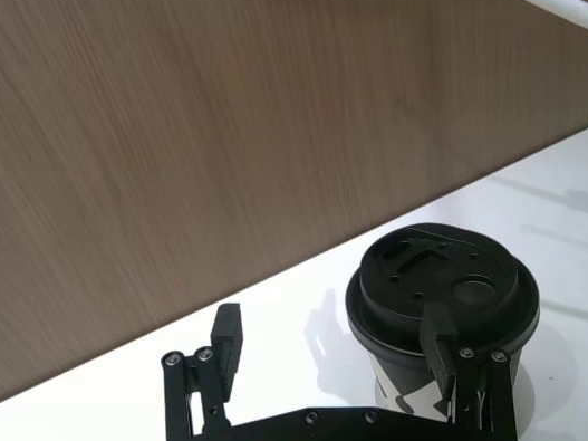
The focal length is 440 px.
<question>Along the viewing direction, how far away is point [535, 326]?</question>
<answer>0.179 m or so.</answer>
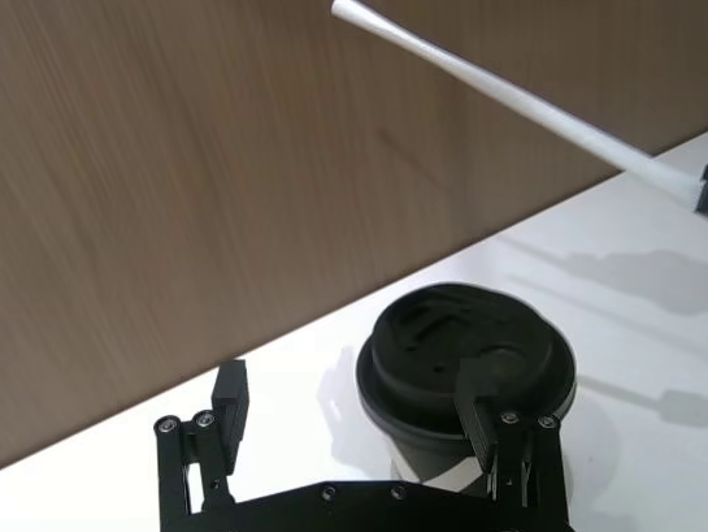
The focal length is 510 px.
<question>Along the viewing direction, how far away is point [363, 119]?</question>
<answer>0.382 m or so.</answer>
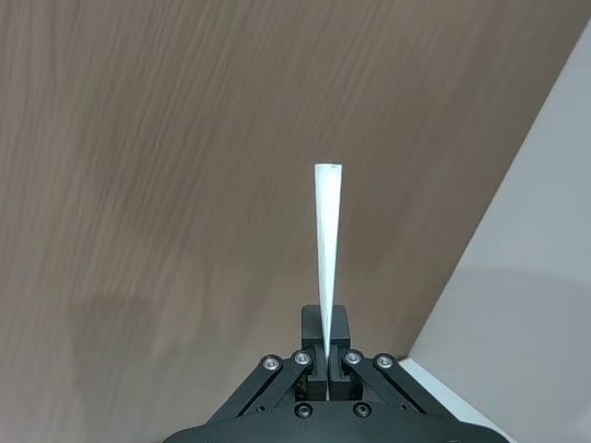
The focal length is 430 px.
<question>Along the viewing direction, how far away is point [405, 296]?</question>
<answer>0.633 m or so.</answer>
